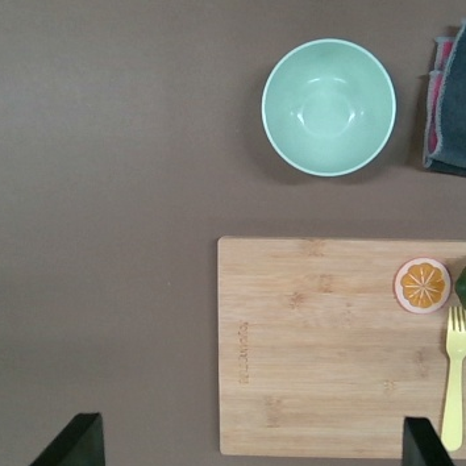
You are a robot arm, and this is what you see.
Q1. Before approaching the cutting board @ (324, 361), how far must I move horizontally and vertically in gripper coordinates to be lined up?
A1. right: 0.049 m, down: 0.105 m

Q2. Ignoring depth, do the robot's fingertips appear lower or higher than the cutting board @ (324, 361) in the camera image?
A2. lower

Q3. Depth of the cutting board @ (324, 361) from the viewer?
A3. 0.534 m

